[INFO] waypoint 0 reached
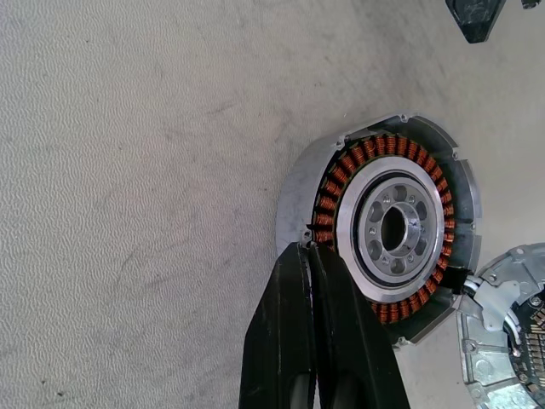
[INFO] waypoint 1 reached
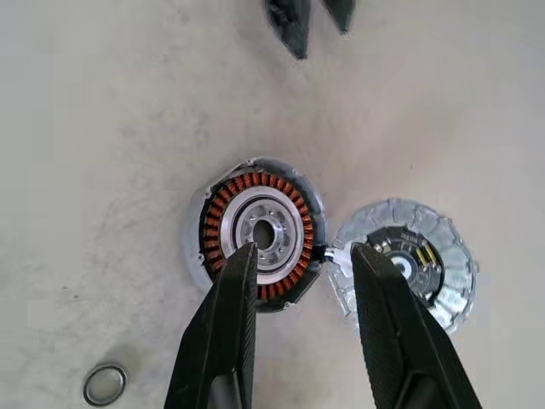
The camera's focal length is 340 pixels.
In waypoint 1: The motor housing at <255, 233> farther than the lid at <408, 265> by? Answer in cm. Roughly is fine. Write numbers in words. two centimetres
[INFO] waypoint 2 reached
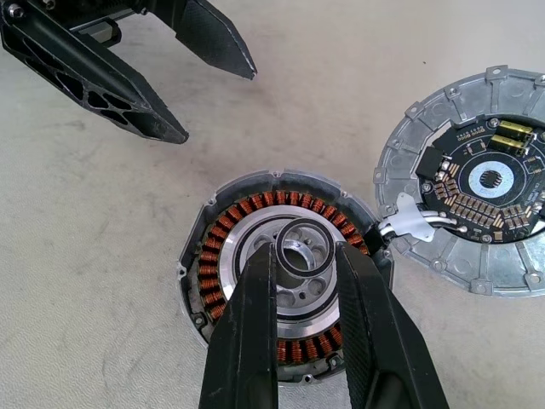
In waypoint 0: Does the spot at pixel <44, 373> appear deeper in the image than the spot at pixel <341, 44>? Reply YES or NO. NO
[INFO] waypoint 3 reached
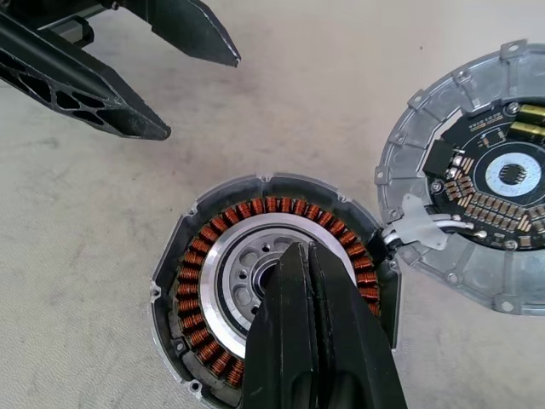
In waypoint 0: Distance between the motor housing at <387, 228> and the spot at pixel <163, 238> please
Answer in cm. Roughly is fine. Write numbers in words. eight centimetres
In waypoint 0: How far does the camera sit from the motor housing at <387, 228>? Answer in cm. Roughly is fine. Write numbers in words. thirteen centimetres
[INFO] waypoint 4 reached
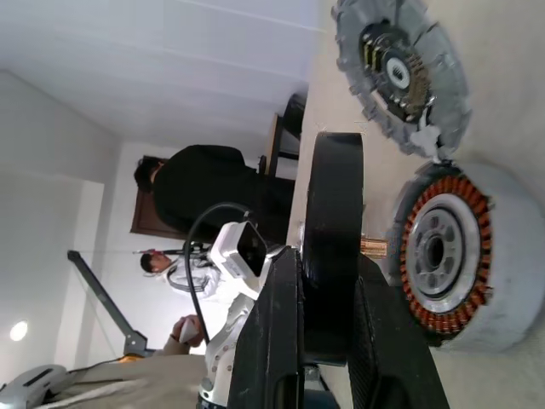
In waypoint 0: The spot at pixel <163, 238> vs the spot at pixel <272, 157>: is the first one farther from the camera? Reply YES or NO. NO
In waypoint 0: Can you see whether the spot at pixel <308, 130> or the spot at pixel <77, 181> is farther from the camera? the spot at pixel <308, 130>
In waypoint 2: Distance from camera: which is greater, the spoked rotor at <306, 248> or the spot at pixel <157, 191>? the spot at pixel <157, 191>
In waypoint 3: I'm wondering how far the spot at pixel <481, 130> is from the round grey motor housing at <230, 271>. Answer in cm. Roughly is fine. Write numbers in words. ten centimetres
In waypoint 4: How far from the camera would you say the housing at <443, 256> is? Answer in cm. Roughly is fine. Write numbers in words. seventeen centimetres
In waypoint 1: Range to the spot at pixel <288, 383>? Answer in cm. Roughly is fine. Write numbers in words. sixteen centimetres
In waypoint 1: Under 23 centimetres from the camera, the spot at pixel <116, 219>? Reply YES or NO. YES
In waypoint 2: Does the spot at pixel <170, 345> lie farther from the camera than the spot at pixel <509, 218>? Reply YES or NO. YES
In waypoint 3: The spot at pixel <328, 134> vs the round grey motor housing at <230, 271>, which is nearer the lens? the round grey motor housing at <230, 271>
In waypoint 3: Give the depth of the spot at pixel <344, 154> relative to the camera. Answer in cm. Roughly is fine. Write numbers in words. nineteen centimetres
